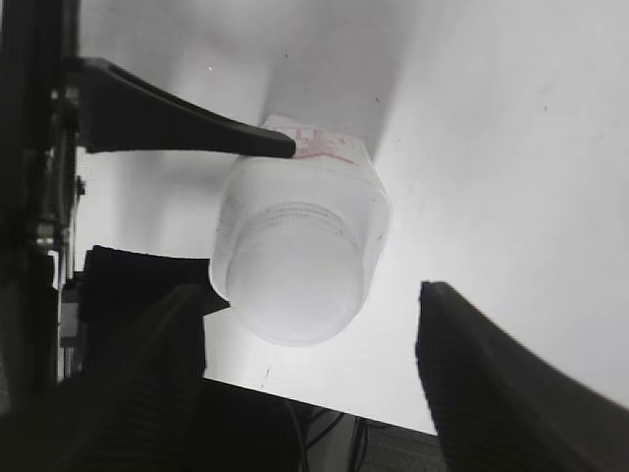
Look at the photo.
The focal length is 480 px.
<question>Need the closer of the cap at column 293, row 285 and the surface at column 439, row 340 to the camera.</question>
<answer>surface at column 439, row 340</answer>
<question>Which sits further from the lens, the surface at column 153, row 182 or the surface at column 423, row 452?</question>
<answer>surface at column 423, row 452</answer>
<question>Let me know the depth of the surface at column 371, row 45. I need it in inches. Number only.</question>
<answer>9.2</answer>
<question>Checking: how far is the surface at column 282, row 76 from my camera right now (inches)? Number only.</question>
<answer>9.4</answer>
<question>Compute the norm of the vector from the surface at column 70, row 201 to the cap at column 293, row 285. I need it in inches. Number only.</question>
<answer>3.0</answer>
